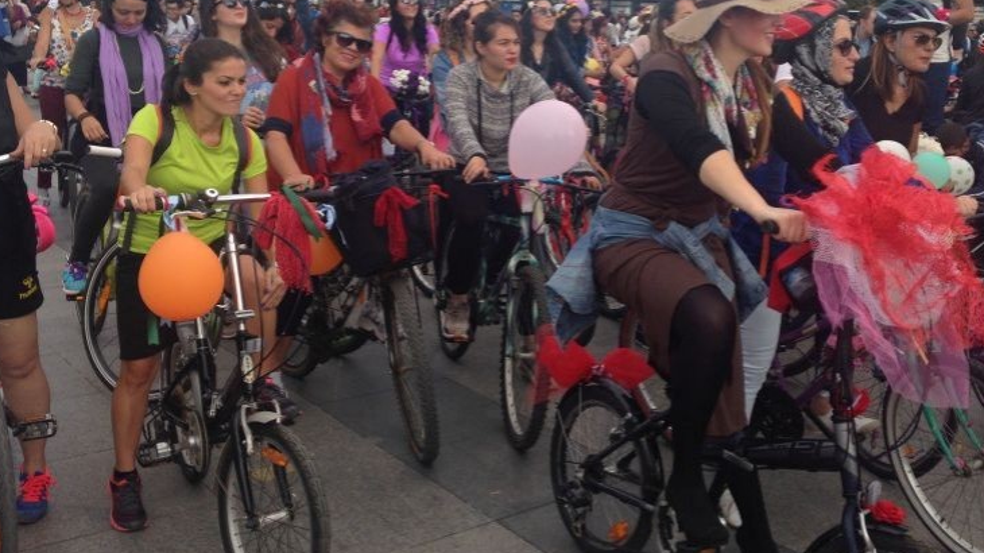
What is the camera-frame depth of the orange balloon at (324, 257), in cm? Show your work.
Edges: (326, 232), (326, 275)
Real size across the line of sight ~ 18.2 cm
Size in the image = 275 - 232 = 43 px
Focal length ~ 1060 px
Depth = focal length * real size / size in the image = 1060 * 18.2 / 43 = 448.7 cm
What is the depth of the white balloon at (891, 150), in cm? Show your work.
Edges: (876, 142), (911, 157)
Real size across the line of sight ~ 13.3 cm
Size in the image = sqrt((911 - 876)**2 + (157 - 142)**2) = 38 px
Depth = focal length * real size / size in the image = 1060 * 13.3 / 38 = 371.0 cm
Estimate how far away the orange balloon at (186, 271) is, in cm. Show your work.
Edges: (181, 231), (181, 322)
Real size across the line of sight ~ 28.7 cm
Size in the image = 322 - 231 = 91 px
Depth = focal length * real size / size in the image = 1060 * 28.7 / 91 = 334.3 cm
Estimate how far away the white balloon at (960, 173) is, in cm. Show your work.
Edges: (957, 156), (957, 195)
Real size across the line of sight ~ 20.0 cm
Size in the image = 195 - 156 = 39 px
Depth = focal length * real size / size in the image = 1060 * 20.0 / 39 = 543.6 cm
